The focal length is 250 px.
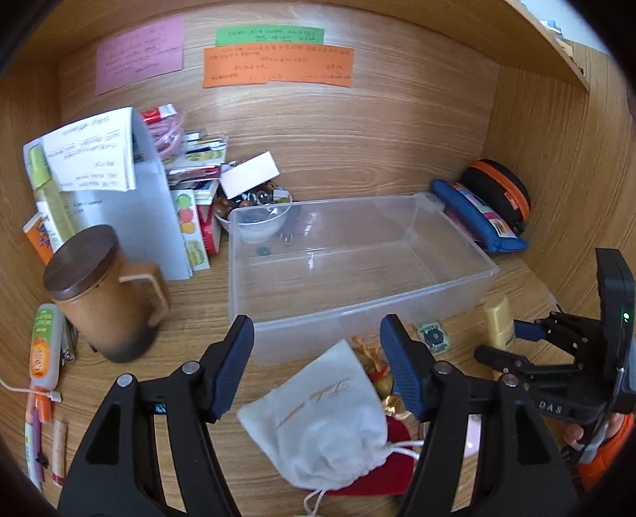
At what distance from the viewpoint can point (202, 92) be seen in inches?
9.66

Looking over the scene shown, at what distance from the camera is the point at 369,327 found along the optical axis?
0.640 ft

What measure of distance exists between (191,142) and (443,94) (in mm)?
406

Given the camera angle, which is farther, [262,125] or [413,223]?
[413,223]

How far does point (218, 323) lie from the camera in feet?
0.76

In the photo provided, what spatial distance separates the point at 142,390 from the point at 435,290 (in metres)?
0.20

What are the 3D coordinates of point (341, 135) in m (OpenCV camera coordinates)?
(0.035, -0.187, 0.340)

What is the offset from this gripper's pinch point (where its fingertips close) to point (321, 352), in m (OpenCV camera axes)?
(0.003, 0.051, 0.077)

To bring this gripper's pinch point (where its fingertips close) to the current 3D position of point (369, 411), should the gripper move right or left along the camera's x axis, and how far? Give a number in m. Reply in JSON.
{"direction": "right", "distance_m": 0.032}

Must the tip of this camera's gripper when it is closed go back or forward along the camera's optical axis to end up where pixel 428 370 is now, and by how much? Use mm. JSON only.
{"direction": "back", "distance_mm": 58}

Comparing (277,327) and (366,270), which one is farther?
(366,270)

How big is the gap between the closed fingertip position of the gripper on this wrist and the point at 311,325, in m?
0.04

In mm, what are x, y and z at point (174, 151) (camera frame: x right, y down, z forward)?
(-157, -115, 215)

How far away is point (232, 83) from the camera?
0.25 m

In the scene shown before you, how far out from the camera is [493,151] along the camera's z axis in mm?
368

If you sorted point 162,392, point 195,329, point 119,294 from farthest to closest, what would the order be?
point 195,329 → point 119,294 → point 162,392

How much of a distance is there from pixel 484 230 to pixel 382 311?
260 millimetres

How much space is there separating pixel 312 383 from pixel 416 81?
1.411 feet

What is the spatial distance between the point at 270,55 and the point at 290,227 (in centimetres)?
23.9

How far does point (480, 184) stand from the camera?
35.8 centimetres

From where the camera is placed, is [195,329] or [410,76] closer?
[195,329]

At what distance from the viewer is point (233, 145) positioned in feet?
1.02

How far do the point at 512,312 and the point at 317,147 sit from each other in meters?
0.38

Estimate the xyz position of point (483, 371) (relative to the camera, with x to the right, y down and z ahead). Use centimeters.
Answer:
(17.5, 12.1, 19.5)

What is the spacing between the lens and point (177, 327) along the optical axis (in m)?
0.22

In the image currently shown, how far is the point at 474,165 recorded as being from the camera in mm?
378

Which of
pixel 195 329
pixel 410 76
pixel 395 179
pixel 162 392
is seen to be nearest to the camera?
pixel 162 392
